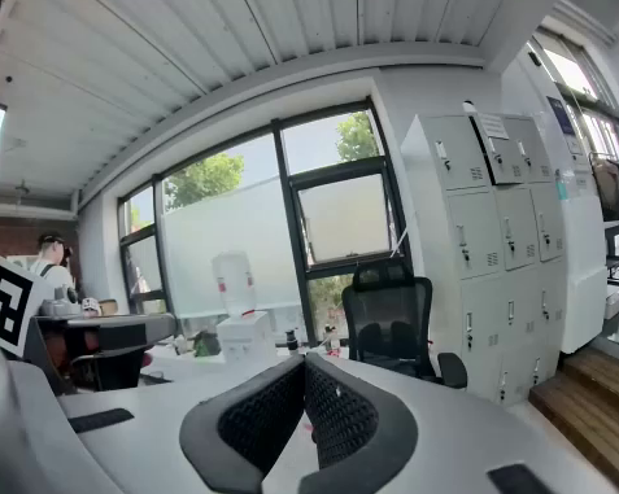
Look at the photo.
The distance from the camera to the spot at (144, 239) comes out to 2.0 meters.
The distance from the camera to the spot at (393, 162) comes out to 1.4 meters.
The distance from the camera to the spot at (140, 217) comes out to 2.0 meters.
